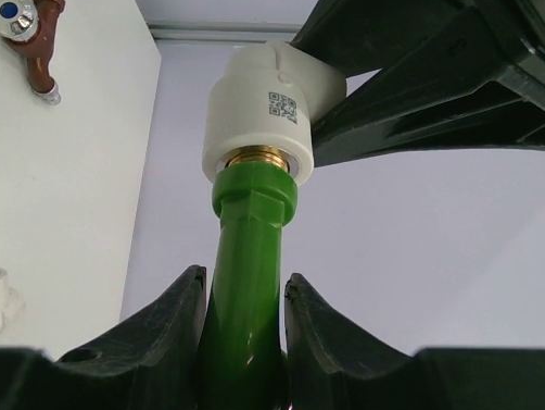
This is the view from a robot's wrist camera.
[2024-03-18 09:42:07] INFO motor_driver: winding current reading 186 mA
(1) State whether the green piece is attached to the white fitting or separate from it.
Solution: The green piece is joined to the white fitting at a brass-coloured threaded part.
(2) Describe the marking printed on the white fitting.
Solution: A small, dark QR code
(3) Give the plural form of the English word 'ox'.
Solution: The plural of 'ox' is 'oxen'.
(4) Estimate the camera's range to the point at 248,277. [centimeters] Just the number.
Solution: 11.3
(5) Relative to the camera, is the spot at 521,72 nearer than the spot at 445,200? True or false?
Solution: True.
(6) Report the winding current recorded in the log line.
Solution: The recorded winding current is 186 mA.
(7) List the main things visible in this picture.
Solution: Green pipe, white elbow fitting, black gripper parts, reddish-brown fitting, pale surfaces
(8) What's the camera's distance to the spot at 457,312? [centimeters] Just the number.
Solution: 65.3
